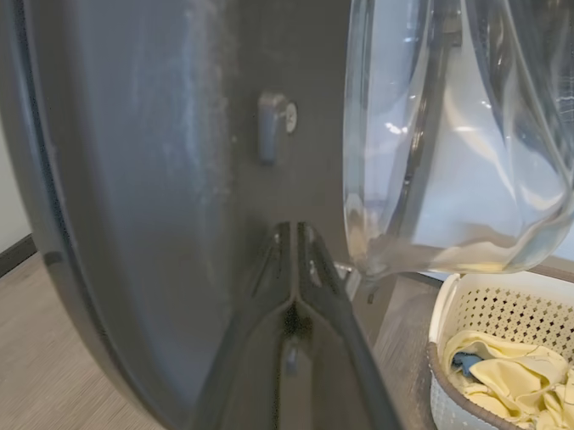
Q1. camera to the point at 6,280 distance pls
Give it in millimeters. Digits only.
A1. 869

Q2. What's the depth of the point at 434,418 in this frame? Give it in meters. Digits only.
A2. 0.507

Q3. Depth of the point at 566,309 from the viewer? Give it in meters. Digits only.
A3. 0.538

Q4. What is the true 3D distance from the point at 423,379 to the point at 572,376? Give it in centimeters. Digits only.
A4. 18.5

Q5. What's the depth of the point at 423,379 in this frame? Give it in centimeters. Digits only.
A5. 59.6

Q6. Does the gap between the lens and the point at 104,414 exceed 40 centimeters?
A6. Yep

